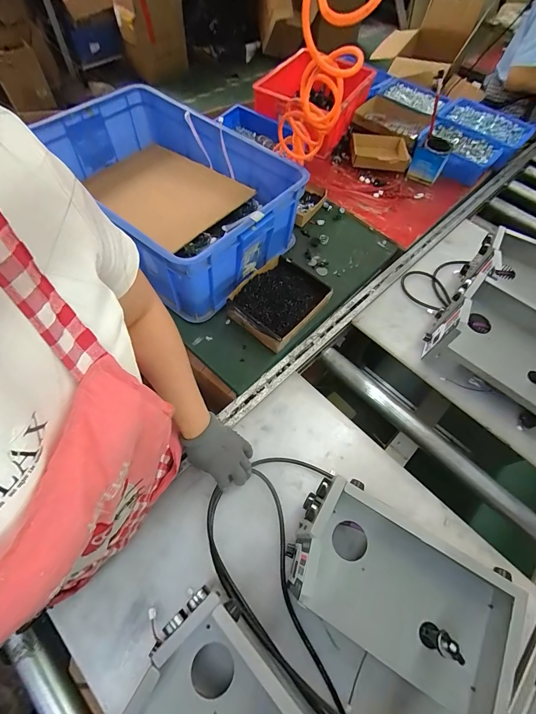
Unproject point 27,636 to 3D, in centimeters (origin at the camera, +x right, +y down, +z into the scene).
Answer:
(-36.7, 42.7, 50.6)

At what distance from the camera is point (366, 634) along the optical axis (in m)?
0.454

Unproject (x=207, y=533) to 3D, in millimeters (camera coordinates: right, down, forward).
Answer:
(-107, 312, 586)

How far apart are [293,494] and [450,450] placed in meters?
0.342

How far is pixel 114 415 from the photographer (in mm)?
263

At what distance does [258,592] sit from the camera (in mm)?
552

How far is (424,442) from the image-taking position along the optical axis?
0.710 m

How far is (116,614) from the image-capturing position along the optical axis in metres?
0.521

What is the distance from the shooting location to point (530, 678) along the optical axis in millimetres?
515

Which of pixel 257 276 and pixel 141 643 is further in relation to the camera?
pixel 257 276

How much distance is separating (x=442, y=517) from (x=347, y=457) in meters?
0.195

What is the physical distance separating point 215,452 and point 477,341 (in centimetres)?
57.8

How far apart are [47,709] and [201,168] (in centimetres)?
113.1

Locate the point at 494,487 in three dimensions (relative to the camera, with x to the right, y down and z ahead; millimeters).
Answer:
(447, 257, 653)

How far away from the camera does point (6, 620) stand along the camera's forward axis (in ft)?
0.660

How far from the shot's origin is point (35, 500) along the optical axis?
208 millimetres

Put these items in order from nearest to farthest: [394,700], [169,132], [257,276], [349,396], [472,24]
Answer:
1. [394,700]
2. [257,276]
3. [169,132]
4. [349,396]
5. [472,24]

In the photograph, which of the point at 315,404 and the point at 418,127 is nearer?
the point at 315,404

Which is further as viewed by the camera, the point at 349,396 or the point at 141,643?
the point at 349,396

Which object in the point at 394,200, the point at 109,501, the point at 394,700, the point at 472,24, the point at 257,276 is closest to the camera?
the point at 109,501

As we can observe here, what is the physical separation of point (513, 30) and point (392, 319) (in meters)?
1.872

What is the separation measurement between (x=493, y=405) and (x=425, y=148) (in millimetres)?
805

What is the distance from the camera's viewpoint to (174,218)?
1.047 metres
